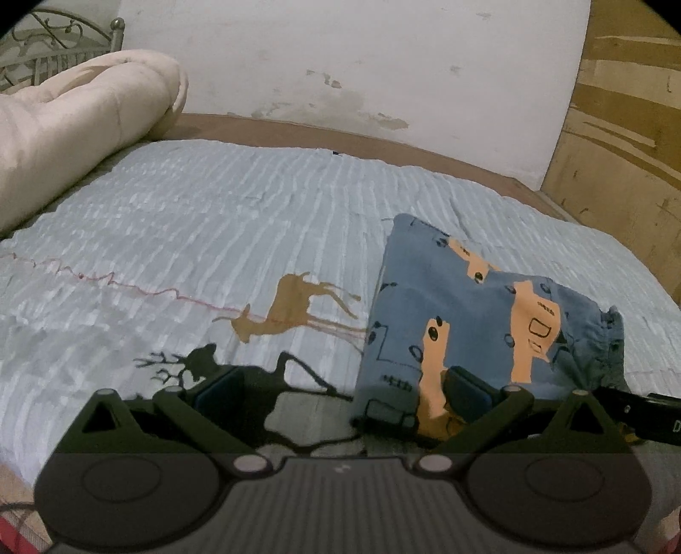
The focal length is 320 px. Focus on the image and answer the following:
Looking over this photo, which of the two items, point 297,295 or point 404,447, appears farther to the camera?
point 297,295

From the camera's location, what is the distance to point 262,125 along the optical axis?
1.036m

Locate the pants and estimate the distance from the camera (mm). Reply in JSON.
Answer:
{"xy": [476, 323], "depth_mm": 183}

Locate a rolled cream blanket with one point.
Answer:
(72, 124)

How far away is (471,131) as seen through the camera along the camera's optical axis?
120.7 cm

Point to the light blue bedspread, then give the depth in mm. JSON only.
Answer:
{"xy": [212, 222], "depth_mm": 280}

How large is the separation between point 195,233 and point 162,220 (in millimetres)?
51

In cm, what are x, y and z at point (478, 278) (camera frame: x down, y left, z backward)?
(-1.2, -9.3, -20.9)

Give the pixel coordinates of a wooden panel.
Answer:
(626, 119)

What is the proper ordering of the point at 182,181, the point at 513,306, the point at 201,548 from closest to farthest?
the point at 201,548 < the point at 513,306 < the point at 182,181

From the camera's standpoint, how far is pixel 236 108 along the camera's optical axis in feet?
3.920

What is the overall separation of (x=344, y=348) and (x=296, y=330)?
0.100ft

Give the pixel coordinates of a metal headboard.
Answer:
[55,38]

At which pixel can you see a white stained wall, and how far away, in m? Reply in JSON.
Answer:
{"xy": [340, 64], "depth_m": 1.072}

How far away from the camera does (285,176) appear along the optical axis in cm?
42.4

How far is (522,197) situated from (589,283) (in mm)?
744

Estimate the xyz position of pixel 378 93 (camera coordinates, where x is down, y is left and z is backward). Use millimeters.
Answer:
(-859, -135, -1145)

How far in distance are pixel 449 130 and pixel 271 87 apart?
0.809m

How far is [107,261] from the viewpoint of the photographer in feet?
0.668

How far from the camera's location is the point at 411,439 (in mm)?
130

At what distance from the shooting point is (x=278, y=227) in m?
0.292

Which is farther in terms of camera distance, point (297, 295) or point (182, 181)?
point (182, 181)

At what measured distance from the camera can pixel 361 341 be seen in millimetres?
184
